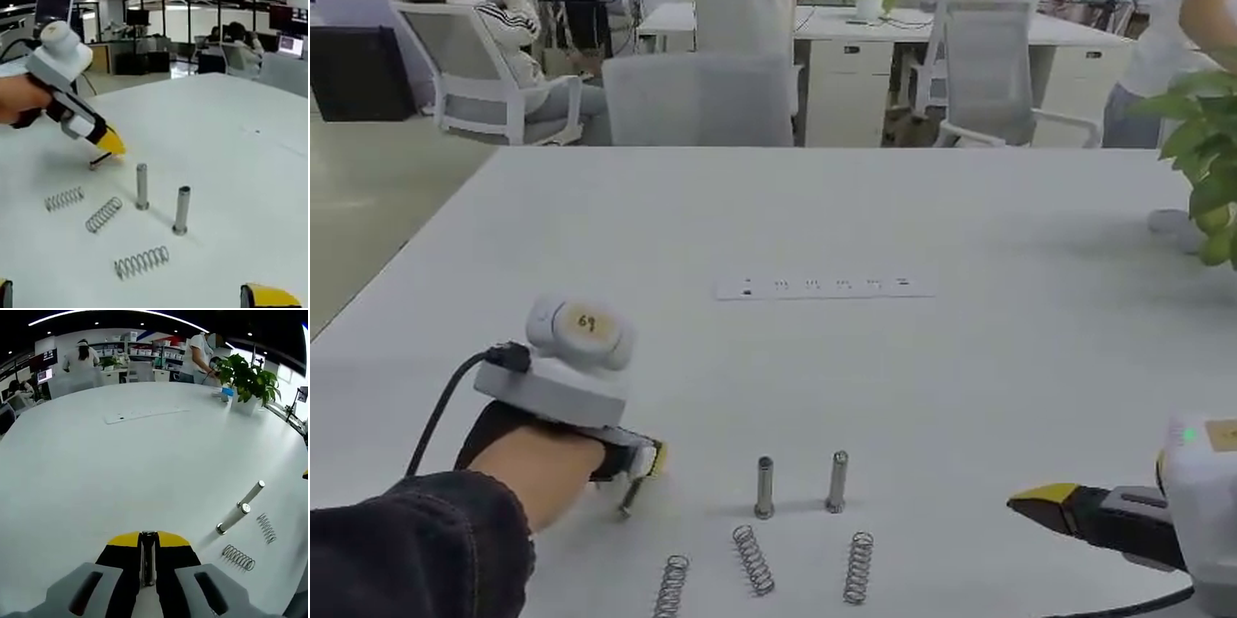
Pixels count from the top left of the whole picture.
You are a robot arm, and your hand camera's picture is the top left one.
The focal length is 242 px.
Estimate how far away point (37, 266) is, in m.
0.233
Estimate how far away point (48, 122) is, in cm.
58.3
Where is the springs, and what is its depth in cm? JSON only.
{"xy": [142, 263], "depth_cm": 23.2}
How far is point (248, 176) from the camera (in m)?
0.338
